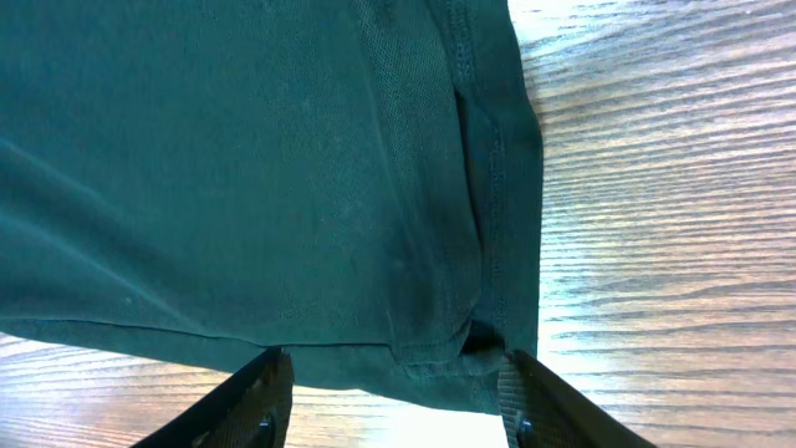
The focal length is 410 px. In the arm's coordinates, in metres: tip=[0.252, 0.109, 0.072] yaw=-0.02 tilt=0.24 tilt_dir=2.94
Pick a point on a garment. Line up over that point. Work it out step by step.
Garment: at (271, 153)
Where the gripper would land: (438, 240)
Offset right in the picture ≈ -0.075 m
Offset up in the picture ≈ 0.029 m
Picture right, in the arm's axes = (cos(yaw), sin(yaw)) = (cos(-0.02), sin(-0.02)) = (1.000, -0.020)
Picture up, in the arm's axes = (-sin(yaw), cos(yaw)) = (0.020, 1.000)
Move = offset right × picture right + offset up × picture up = -0.075 × (1.000, -0.020) + 0.029 × (0.020, 1.000) = (-0.074, 0.031) m
New position = tip + move = (0.252, 0.109) + (-0.074, 0.031) = (0.178, 0.140) m
Distance to move = √((-0.074)² + 0.031²) = 0.080 m
Lined up before moving (within 0.02 m)? 0.080 ≥ 0.02, so no
